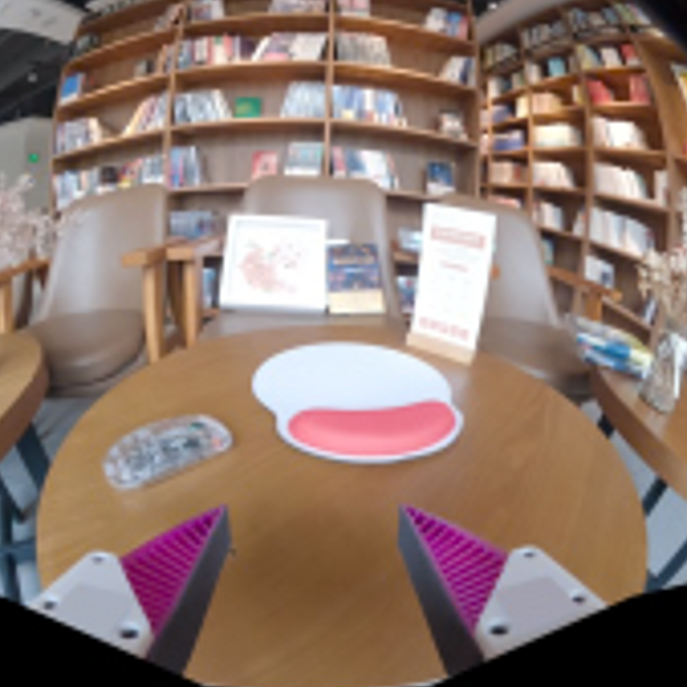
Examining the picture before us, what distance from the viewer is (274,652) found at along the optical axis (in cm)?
13.2

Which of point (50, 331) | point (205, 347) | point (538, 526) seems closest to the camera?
point (538, 526)

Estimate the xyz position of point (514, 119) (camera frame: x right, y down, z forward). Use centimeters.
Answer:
(168.7, -220.6, 261.1)

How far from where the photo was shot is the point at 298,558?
0.20 metres

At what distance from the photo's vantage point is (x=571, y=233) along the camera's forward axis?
2.25 metres

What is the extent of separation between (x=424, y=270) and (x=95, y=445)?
1.574 ft

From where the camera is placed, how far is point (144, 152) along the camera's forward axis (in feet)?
5.67

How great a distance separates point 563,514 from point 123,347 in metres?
0.87

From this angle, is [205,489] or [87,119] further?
[87,119]

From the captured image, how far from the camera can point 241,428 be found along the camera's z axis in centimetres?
32.2

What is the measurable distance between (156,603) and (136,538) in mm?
161

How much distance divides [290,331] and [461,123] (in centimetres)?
199.8

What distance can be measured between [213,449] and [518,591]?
262 mm

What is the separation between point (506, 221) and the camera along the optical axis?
1.16m

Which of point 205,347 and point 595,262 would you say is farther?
point 595,262

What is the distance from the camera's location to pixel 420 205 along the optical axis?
7.157 feet

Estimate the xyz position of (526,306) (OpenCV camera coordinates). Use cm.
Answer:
(66.6, -14.5, 117.1)

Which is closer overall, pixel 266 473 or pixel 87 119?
pixel 266 473

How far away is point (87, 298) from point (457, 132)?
2.10 m

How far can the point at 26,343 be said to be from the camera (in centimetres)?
45.4

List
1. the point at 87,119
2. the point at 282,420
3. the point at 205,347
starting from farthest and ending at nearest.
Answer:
1. the point at 87,119
2. the point at 205,347
3. the point at 282,420

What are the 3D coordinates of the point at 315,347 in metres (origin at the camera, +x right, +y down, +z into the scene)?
(-0.040, 0.005, 0.510)

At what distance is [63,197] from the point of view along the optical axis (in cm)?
153.8
